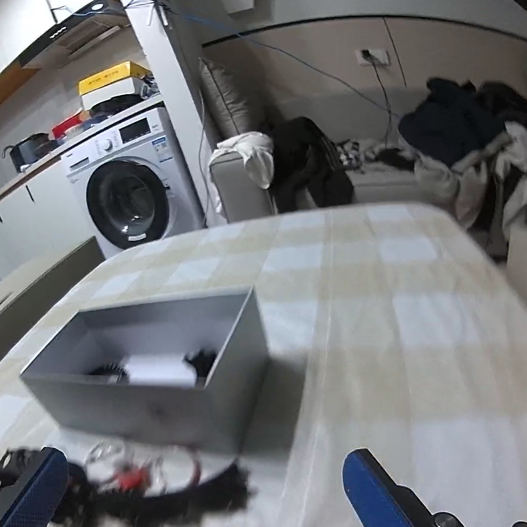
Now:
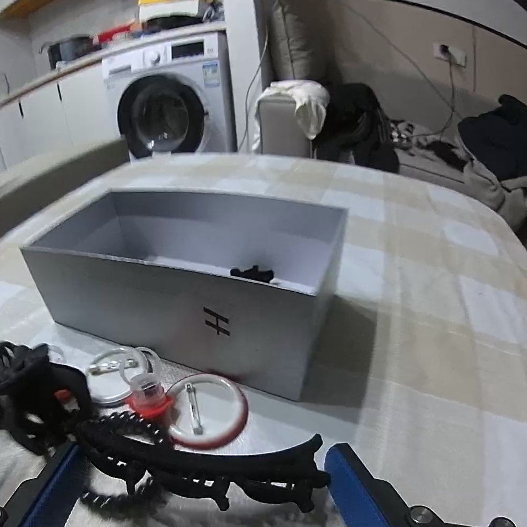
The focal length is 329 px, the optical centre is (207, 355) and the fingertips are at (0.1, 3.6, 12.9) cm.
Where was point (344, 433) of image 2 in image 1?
[276, 472]
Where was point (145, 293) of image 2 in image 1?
[111, 401]
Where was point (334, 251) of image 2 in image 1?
[231, 336]
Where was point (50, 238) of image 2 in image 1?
[39, 362]
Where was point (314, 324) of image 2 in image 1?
[224, 403]
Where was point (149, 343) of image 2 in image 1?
[127, 431]
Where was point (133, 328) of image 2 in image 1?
[112, 423]
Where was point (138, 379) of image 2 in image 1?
[119, 463]
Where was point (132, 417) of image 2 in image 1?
[118, 490]
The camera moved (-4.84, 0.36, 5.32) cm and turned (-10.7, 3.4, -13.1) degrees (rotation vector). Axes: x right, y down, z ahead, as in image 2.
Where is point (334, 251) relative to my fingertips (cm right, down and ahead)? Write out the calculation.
In image 1: (231, 336)
Lens distortion: too large to triangulate
Estimated depth ~ 14.6 cm
Right of the camera ~ 6.2 cm
Down from the camera ~ -5.0 cm
Offset = (right, down, depth) - fingertips = (6.2, -5.0, 14.6) - (0.1, 3.6, 12.9) = (6.1, -8.6, 1.7) cm
Would the fingertips close on that exact spot? no
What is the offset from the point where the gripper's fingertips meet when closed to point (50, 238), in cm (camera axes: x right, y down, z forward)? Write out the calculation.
In image 1: (39, 362)
Lens distortion: large, but it mostly cancels out here
Without the rotation = (39, 362) rotated by (10.7, -3.4, 13.1) degrees = (19, 257)
Parallax in x = 19 - 50 = -31 px
Pixels from centre = 19 - 207 = -188 px
Depth = (focal length * move right - pixels from centre * move ahead) / parallax = (329 * (-4.84) - (-188) * 5.32) / (-31) = (-1592.36 - (-1000.16)) / (-31) = -592.2 / (-31) = 19.1 cm
Right of the camera ~ -10.5 cm
Down from the camera ~ -7.7 cm
Offset = (right, down, depth) - fingertips = (-10.5, -7.7, 19.1) - (0.1, 3.6, 12.9) = (-10.6, -11.3, 6.2) cm
Would the fingertips close on that exact spot? no
